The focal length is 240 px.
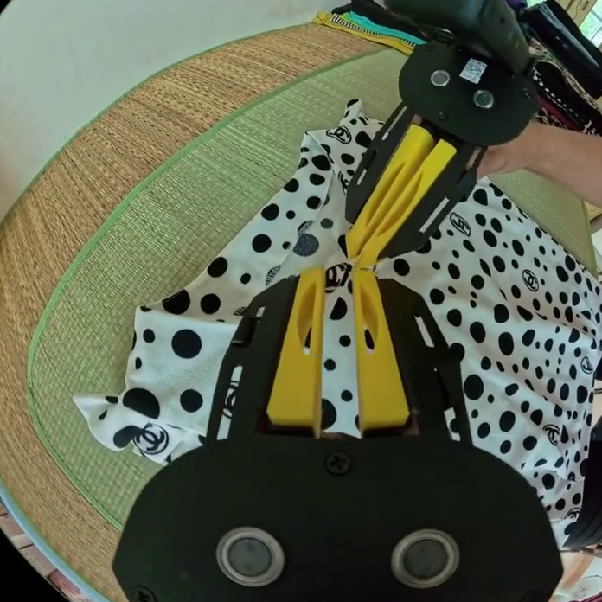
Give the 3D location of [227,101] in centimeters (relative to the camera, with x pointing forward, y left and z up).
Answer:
(31.0, 13.4, 31.7)

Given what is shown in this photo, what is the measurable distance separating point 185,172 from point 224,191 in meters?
0.066

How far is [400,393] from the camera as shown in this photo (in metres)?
0.067

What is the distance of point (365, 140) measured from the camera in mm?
287

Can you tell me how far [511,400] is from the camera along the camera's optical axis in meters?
0.215

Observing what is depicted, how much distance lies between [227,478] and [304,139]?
0.343 meters

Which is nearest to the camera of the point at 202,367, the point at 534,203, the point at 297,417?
the point at 297,417

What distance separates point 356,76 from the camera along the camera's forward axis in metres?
0.361

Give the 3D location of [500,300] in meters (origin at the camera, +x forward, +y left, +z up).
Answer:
(0.246, -0.255, -0.005)

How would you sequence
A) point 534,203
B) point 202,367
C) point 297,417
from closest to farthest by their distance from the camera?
point 297,417, point 202,367, point 534,203

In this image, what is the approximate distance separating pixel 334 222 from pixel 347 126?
161 millimetres

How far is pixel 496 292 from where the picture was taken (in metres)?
0.252

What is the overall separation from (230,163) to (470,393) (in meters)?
0.397

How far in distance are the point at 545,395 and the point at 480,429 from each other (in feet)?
0.441

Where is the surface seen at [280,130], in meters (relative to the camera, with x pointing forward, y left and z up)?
(0.296, 0.037, 0.240)

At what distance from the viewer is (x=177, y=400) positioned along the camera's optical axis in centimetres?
19.4

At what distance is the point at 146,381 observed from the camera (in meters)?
0.181

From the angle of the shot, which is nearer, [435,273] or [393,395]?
[393,395]

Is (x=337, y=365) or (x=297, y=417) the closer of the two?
(x=297, y=417)

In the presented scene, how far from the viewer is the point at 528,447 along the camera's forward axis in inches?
7.30

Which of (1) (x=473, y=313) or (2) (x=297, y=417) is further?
(1) (x=473, y=313)

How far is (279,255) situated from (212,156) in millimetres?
174

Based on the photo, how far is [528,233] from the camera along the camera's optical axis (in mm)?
280
